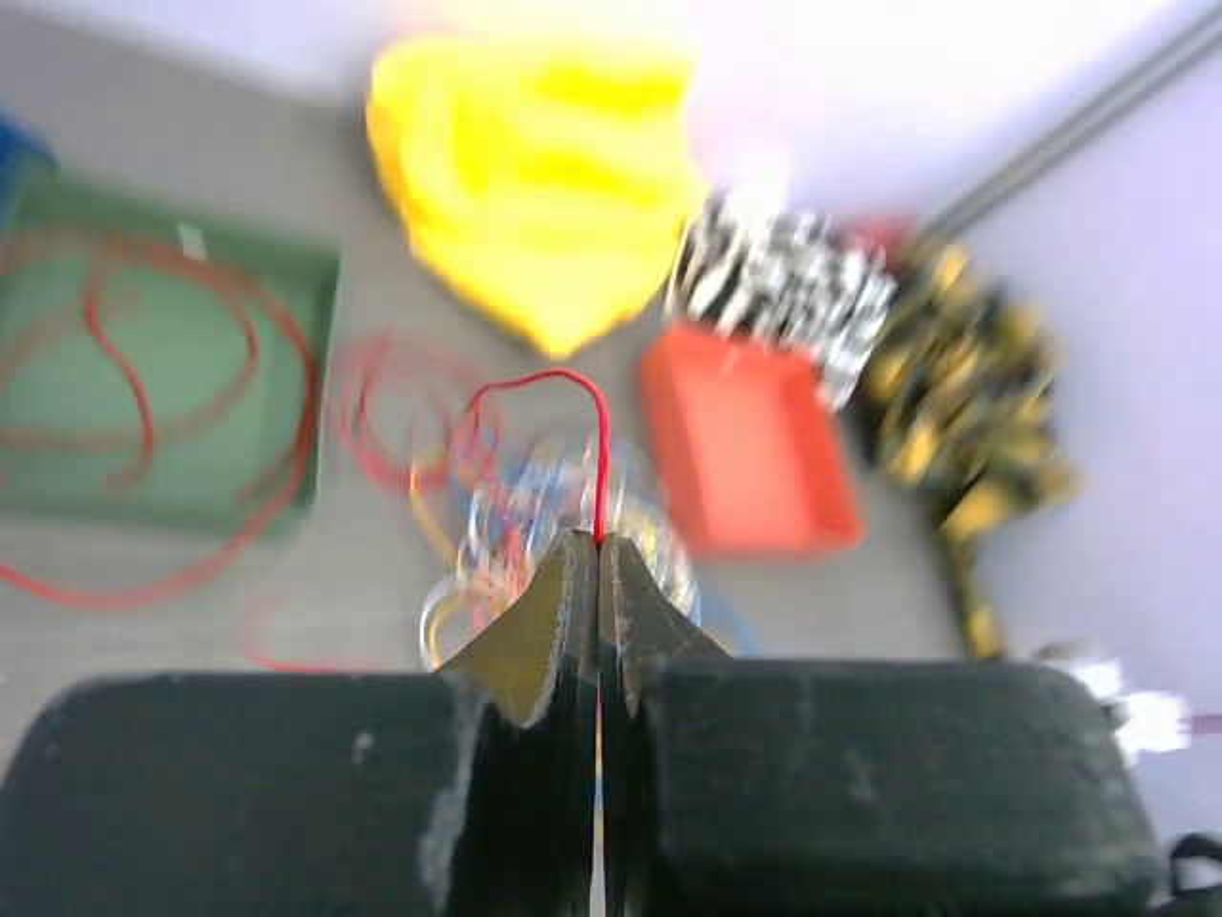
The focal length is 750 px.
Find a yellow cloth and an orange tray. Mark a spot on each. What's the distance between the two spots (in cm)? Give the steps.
Yellow cloth: pixel (541, 180), depth ≈ 61.1 cm
Orange tray: pixel (749, 459), depth ≈ 74.1 cm
Offset in the image plane ≈ 29.8 cm
Depth offset = 74.1 − 61.1 = 13.0 cm
Straight-line distance = √(offset in the image plane² + depth offset²) = √(29.8² + 13.0²) = 32.5 cm
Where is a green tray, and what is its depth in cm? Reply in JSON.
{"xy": [184, 342], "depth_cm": 49.5}
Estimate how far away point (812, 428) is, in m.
0.751
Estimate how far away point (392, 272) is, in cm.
60.9
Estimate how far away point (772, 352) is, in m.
0.729
